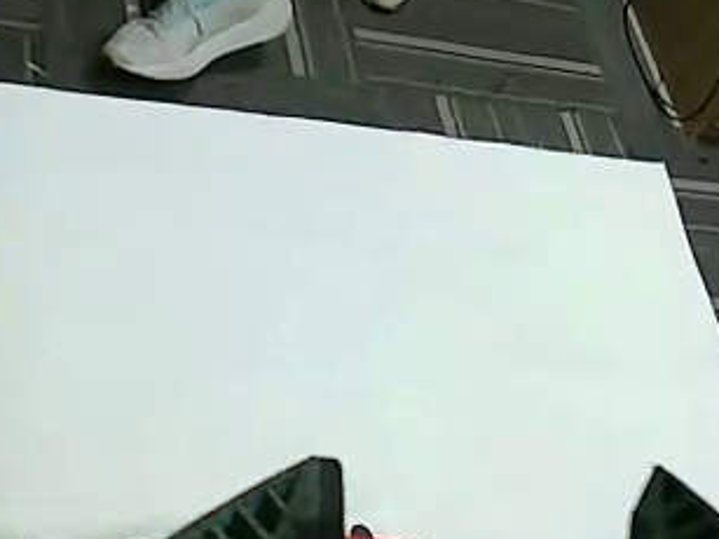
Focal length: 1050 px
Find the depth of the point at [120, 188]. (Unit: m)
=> 0.459
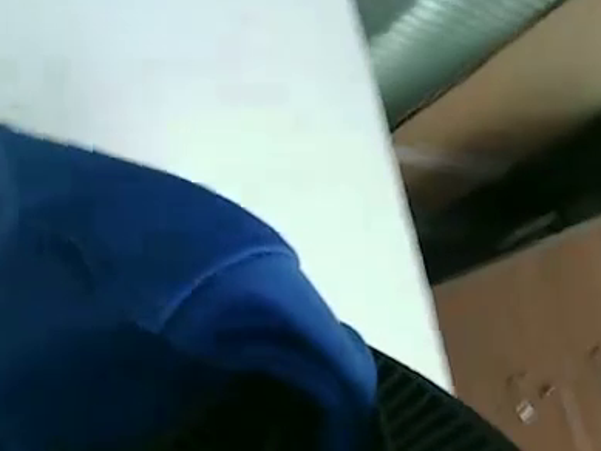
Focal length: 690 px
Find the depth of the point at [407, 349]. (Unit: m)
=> 0.560
